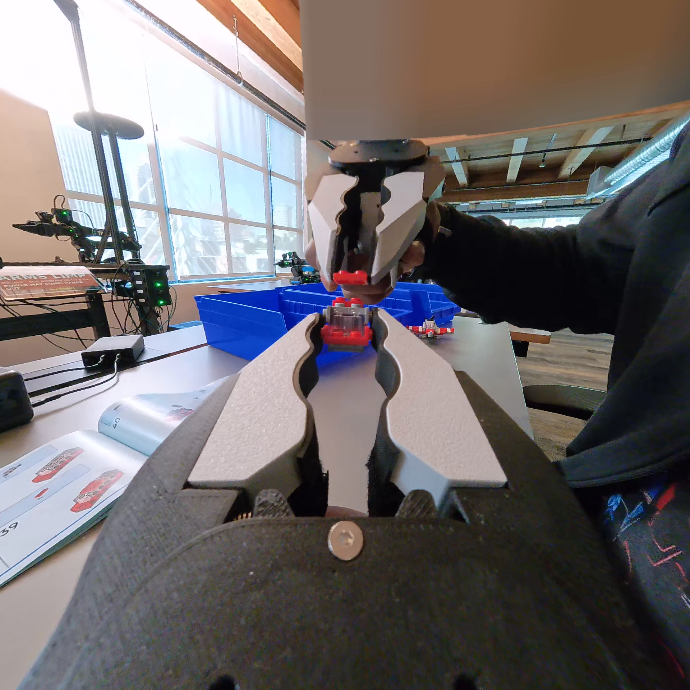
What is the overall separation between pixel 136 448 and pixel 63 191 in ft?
9.108

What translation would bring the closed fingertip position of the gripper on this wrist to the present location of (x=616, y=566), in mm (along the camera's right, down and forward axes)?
(171, 156, 31)

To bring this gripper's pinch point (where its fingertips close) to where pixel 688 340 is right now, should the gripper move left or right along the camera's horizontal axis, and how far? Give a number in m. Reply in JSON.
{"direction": "right", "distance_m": 0.213}

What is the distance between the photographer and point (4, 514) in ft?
0.667

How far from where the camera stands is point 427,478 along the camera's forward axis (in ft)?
0.213

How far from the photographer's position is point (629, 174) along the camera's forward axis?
4.713m

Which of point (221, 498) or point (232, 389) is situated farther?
point (232, 389)

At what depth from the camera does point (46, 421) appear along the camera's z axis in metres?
0.325

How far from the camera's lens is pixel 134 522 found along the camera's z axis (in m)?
0.056

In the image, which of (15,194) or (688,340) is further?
(15,194)

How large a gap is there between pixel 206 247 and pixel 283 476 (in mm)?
3696

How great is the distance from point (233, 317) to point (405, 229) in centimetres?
42.0

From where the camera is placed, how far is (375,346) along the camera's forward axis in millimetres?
127

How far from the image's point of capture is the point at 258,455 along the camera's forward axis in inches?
2.71

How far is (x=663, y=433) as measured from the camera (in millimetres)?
179

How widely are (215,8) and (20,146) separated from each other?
2.181 metres

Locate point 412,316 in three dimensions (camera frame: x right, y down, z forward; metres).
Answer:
(0.176, -0.074, 0.755)

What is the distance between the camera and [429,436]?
2.88 inches

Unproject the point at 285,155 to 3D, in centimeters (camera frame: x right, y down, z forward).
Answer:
(-84.6, -269.6, 411.6)

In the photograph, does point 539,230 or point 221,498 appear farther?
point 539,230

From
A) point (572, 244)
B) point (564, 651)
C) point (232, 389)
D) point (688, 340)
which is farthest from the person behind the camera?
point (572, 244)

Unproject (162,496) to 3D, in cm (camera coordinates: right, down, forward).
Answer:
(-3.8, 3.2, 6.1)

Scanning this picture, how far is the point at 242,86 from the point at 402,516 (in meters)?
4.118

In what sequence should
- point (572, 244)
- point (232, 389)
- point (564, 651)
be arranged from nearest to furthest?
1. point (564, 651)
2. point (232, 389)
3. point (572, 244)

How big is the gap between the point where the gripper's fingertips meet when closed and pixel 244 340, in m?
0.396

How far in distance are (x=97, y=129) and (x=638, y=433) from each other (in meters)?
1.985

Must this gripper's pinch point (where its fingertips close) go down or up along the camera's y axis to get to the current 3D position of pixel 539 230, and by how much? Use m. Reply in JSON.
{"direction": "up", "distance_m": 0.119}
